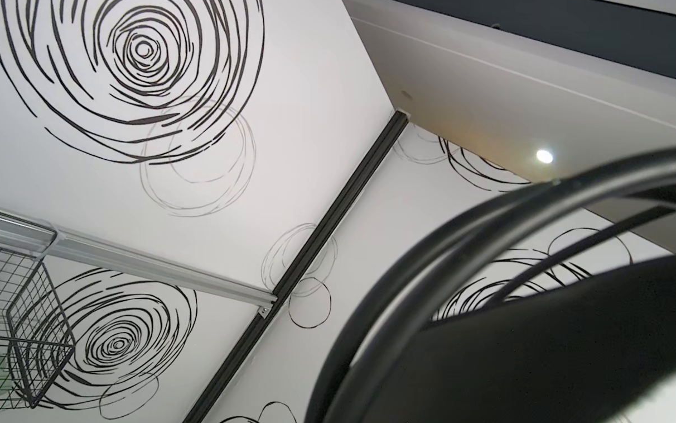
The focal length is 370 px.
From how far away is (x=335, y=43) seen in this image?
684 mm

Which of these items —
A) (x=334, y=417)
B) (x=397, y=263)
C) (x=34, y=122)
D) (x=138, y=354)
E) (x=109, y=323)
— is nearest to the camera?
(x=334, y=417)

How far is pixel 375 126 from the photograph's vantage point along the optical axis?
885 millimetres

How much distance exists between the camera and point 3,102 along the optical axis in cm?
39.6

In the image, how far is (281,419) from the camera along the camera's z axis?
32.15 inches

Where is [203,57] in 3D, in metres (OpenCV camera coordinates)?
(-0.191, -0.199, 0.530)

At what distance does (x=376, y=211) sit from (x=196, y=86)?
0.49 metres

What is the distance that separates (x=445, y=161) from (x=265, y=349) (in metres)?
0.59

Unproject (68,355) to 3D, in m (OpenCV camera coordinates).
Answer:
(-0.397, 0.197, 0.507)

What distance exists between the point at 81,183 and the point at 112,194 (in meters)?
0.04

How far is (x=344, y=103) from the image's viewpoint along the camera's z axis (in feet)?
2.55

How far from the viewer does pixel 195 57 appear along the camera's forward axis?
52.3cm

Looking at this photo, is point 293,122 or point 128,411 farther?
point 128,411

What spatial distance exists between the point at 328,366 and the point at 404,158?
843 millimetres

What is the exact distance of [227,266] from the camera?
75.8 cm

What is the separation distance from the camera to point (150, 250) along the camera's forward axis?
0.61 m

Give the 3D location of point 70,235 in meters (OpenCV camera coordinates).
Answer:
(-0.370, 0.031, 0.489)

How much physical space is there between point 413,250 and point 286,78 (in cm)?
60.2

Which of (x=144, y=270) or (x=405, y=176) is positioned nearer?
(x=144, y=270)

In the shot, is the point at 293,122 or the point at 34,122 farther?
the point at 293,122

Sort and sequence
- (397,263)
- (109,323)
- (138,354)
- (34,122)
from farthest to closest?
(138,354)
(109,323)
(34,122)
(397,263)

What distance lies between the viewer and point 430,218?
32.62 inches

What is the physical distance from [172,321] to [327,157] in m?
0.46
